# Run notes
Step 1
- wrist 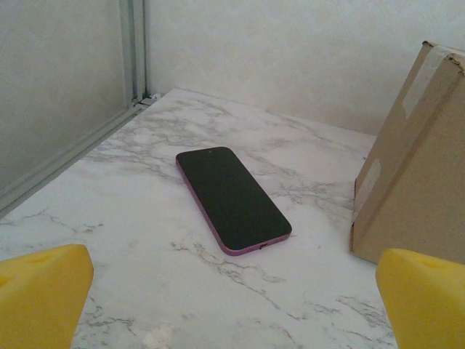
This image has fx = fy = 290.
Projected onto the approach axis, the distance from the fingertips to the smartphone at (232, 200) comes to 0.165 m.
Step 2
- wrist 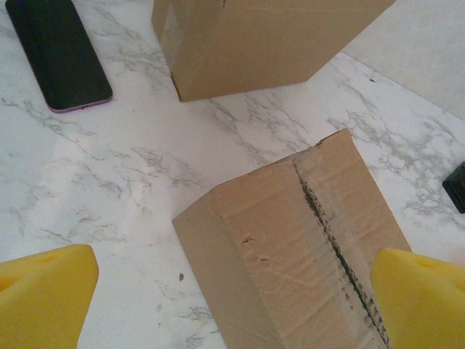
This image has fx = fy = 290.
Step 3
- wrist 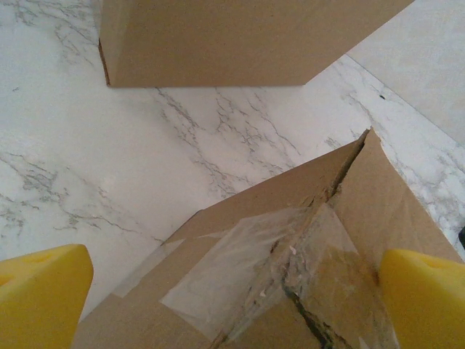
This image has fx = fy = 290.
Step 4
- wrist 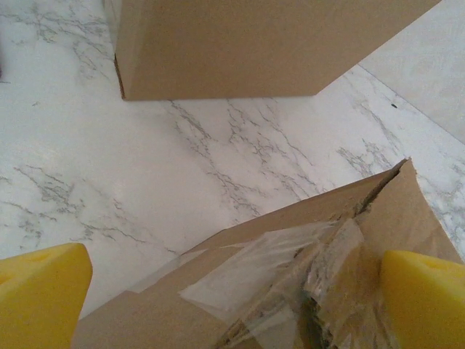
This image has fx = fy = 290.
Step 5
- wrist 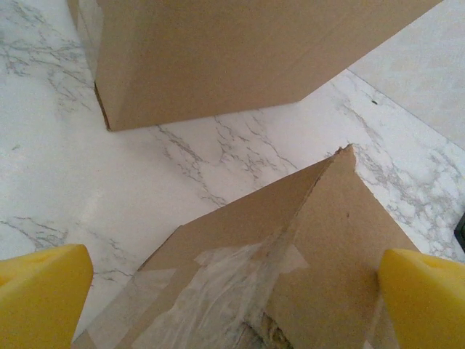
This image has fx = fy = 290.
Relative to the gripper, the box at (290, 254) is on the right.
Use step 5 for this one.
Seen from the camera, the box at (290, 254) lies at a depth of 0.078 m.
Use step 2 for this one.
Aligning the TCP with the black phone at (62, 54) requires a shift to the left.
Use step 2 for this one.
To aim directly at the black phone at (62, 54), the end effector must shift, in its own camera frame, up.
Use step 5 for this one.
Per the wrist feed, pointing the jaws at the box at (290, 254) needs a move up.
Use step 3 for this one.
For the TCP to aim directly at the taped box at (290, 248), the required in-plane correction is 0.016 m to the right and 0.014 m up.
